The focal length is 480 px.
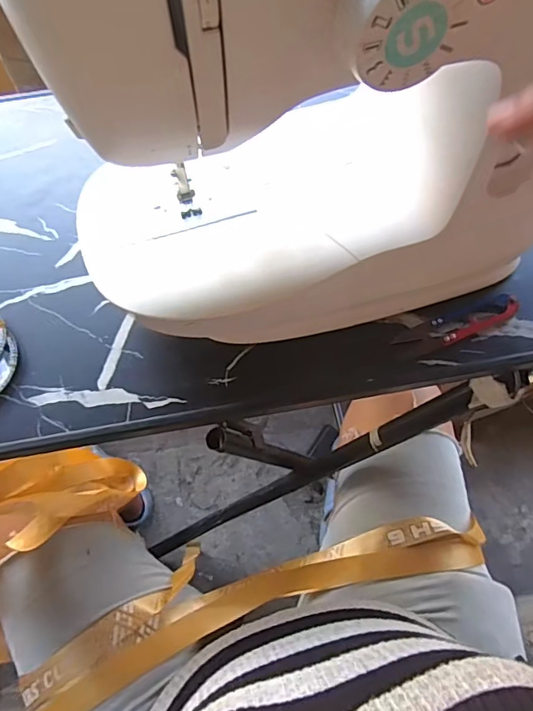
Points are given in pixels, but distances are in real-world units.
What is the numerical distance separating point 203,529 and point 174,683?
1.599ft

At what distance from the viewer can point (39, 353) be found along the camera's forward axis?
0.37 meters

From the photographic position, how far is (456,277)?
37.8 centimetres

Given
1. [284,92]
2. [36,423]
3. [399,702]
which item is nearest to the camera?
[284,92]

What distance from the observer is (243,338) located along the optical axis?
1.230ft

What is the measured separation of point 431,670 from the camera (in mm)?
244

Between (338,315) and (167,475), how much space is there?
76.4 centimetres

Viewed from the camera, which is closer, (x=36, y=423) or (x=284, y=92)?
(x=284, y=92)

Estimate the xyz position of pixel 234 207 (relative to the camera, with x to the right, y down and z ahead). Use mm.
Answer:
(-22, -102, 322)

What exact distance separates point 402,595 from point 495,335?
0.28 meters

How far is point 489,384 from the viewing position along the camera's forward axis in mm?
400

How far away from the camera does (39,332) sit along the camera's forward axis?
381mm

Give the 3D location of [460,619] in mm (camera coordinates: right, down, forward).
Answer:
(187, 253, 486)

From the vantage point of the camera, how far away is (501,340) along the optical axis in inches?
14.70

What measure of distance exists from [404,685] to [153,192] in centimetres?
31.8

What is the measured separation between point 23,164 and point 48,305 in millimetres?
176

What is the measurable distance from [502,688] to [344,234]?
0.803ft

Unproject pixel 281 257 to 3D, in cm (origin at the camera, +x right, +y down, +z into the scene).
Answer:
(1.0, -6.4, 30.6)

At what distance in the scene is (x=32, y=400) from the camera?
355 mm

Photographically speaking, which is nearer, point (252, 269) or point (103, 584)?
point (252, 269)

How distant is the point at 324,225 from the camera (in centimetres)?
31.6

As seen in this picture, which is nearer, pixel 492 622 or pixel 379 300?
pixel 379 300

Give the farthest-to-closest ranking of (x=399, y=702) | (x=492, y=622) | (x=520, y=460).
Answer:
(x=520, y=460)
(x=492, y=622)
(x=399, y=702)
